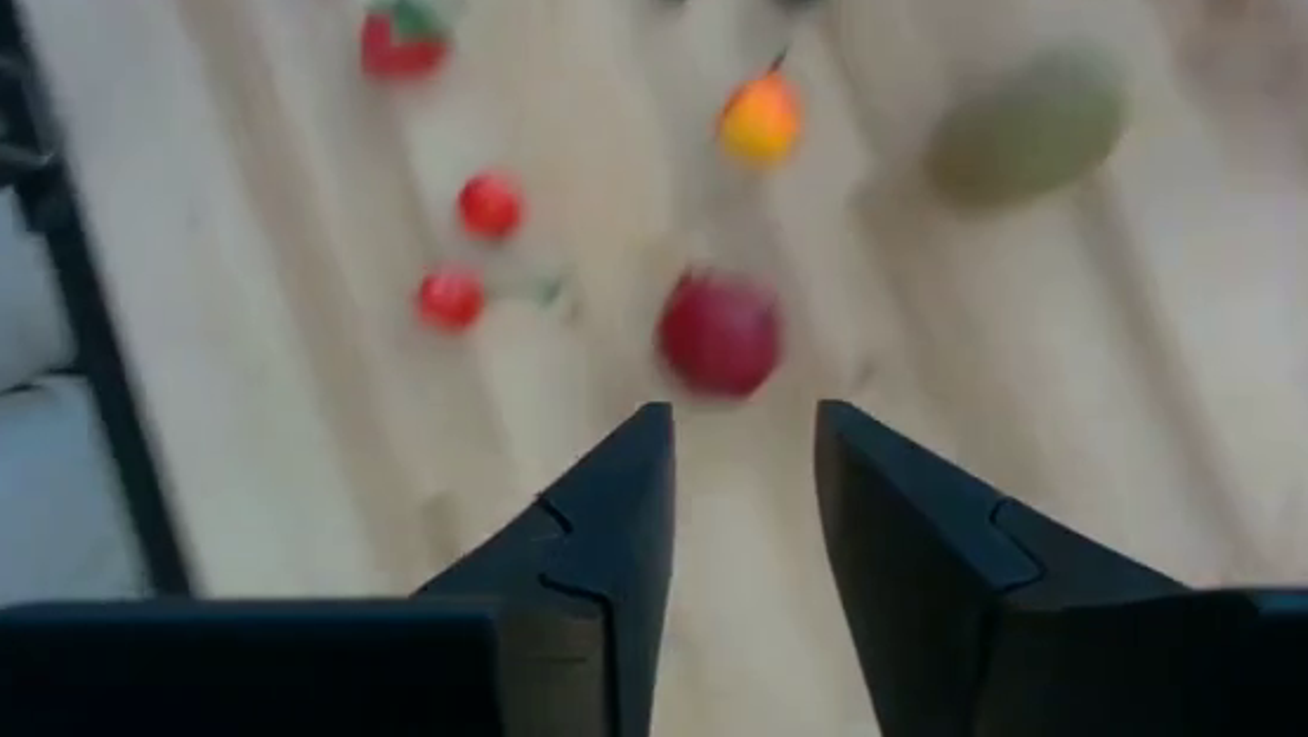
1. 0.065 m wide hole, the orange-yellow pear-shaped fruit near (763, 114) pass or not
Yes
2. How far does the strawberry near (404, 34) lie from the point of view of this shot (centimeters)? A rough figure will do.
29 cm
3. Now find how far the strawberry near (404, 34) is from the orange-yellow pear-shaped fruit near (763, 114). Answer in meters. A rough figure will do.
0.14 m
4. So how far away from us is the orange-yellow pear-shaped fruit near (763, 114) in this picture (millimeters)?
288 mm
